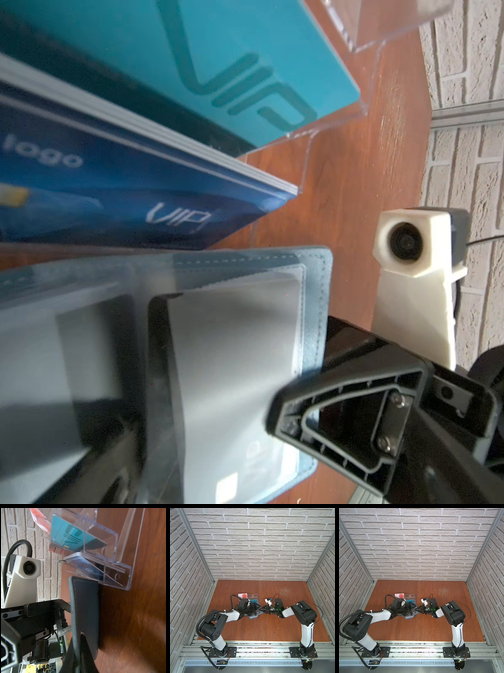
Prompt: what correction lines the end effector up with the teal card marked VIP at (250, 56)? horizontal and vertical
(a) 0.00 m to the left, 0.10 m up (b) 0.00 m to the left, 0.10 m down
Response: a

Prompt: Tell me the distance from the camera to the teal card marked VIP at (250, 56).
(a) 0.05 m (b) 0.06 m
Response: b

